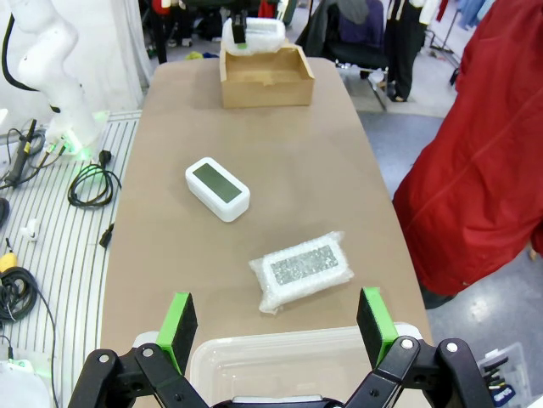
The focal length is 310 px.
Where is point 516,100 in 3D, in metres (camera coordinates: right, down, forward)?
(0.415, -0.187, 0.380)

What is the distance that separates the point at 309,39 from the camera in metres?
2.07

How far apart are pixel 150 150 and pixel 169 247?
0.887ft

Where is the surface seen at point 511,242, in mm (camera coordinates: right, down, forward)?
(494, 65, 499)

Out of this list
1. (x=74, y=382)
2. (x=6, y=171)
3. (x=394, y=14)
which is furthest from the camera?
(x=394, y=14)

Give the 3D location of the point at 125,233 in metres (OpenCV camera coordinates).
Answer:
(-0.292, 0.045, 0.573)

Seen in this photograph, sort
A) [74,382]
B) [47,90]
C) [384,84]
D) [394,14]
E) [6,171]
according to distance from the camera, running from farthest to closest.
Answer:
[384,84]
[394,14]
[6,171]
[47,90]
[74,382]

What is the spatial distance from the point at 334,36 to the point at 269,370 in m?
2.37

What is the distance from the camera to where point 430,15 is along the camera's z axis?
1768mm

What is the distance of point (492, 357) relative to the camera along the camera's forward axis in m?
1.17

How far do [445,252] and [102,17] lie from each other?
6.480 ft

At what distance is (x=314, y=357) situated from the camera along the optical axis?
46.6 cm

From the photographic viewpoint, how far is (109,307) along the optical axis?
0.49 meters

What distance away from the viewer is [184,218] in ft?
1.97

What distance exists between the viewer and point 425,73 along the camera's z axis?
9.140 ft

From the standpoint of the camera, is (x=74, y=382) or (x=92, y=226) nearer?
(x=74, y=382)

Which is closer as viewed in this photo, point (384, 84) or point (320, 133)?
point (320, 133)

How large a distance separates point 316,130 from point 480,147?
1.331 ft

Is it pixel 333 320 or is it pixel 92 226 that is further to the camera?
pixel 92 226

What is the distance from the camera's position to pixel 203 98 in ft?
2.68

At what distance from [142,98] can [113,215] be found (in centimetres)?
172.9

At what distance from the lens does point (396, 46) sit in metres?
2.09

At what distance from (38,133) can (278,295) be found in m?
1.03
